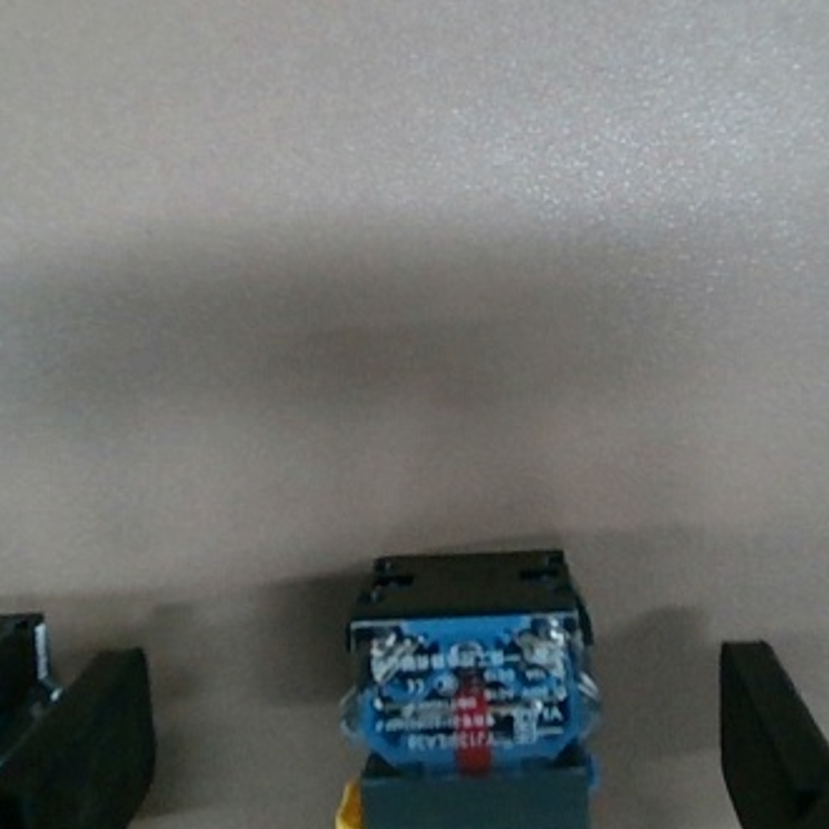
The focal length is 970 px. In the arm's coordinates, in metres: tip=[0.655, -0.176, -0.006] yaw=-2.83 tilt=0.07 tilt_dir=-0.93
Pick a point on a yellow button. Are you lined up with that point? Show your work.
Yellow button: pixel (351, 822)
Going straight down, the gripper lands at: (435, 662)
Error right in the image ≈ -0.013 m
Error up in the image ≈ -0.021 m
Image right, in the arm's axes = (cos(yaw), sin(yaw)) = (cos(-2.83), sin(-2.83)) = (-0.952, -0.307)
Image up, in the arm's axes = (-sin(yaw), cos(yaw)) = (0.307, -0.952)
Move = error right × image right + error up × image up = -0.013 × (-0.952, -0.307) + (-0.021) × (0.307, -0.952) = (0.006, 0.024) m
Target = tip + move = (0.655, -0.176) + (0.006, 0.024) = (0.661, -0.152) m
Distance to move = √(0.006² + 0.024²) = 0.025 m
Lined up (within 0.02 m)? 0.025 ≥ 0.02, so no
